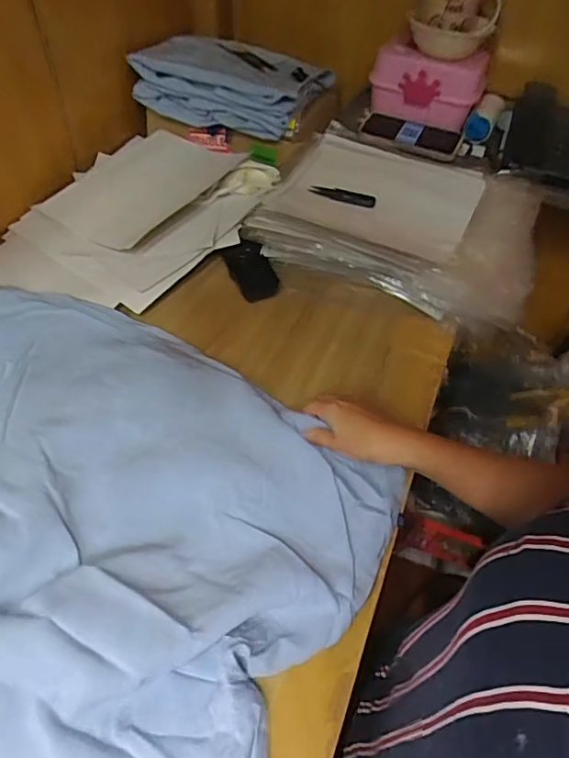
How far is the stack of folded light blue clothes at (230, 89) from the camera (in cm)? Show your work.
Edge pixels: (126, 58), (324, 93)
Real size ≈ 32.3 cm
Size in pixels = √((324 − 126)² + (93 − 58)²) = 201 px
Focal length ≈ 510 px
Depth = focal length × real size ÷ size in pixels = 510 × 32.3 ÷ 201 = 82.0 cm
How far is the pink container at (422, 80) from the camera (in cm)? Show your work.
Edge pixels: (370, 74), (483, 93)
Real size ≈ 18.2 cm
Size in pixels = √((483 − 370)² + (93 − 74)²) = 115 px
Depth = focal length × real size ÷ size in pixels = 510 × 18.2 ÷ 115 = 80.7 cm
